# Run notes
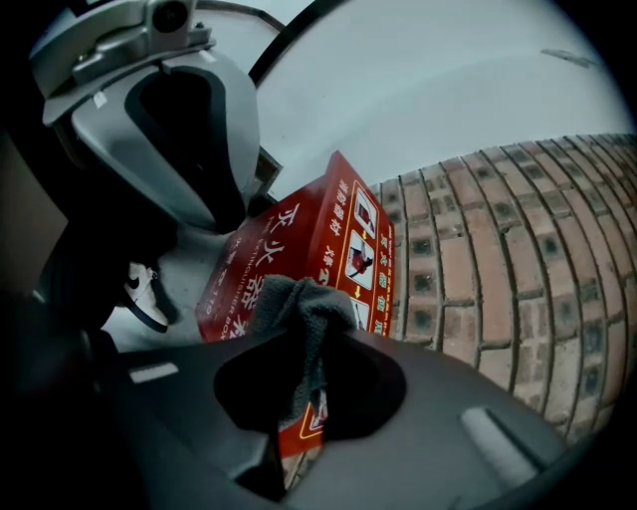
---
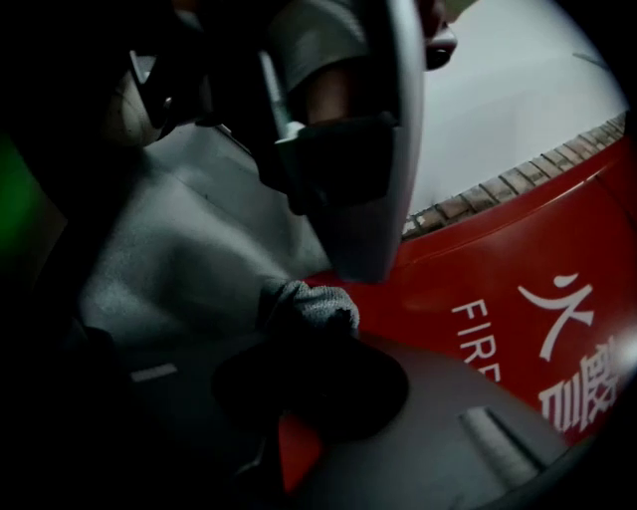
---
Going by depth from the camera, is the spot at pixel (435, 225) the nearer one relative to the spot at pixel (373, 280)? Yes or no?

No

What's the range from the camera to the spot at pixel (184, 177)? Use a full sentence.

The camera sees the spot at pixel (184, 177) at a depth of 5.7 inches.

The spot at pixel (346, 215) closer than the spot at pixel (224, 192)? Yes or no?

Yes

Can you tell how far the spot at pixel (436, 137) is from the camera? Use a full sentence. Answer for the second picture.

Along the camera's viewing axis, the spot at pixel (436, 137) is 7.5 inches out.

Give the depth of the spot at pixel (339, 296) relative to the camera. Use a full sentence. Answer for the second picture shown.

The camera is separated from the spot at pixel (339, 296) by 3.4 inches.

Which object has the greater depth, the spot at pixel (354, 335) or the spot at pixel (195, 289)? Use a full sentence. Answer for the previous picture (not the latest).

Of the spot at pixel (354, 335) and the spot at pixel (195, 289), the more distant from the viewpoint is the spot at pixel (195, 289).

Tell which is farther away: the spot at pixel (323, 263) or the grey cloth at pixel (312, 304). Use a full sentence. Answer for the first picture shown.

Measured from the camera, the farther of the spot at pixel (323, 263) and the grey cloth at pixel (312, 304) is the spot at pixel (323, 263).

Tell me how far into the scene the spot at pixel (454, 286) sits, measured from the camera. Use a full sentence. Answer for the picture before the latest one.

The distance from the camera to the spot at pixel (454, 286) is 7.4 inches.

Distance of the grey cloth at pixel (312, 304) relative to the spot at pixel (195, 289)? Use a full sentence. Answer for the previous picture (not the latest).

Between the spot at pixel (195, 289) and the grey cloth at pixel (312, 304), the distance is 24.4 inches.

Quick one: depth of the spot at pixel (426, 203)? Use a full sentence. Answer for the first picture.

The camera sees the spot at pixel (426, 203) at a depth of 11.3 inches.

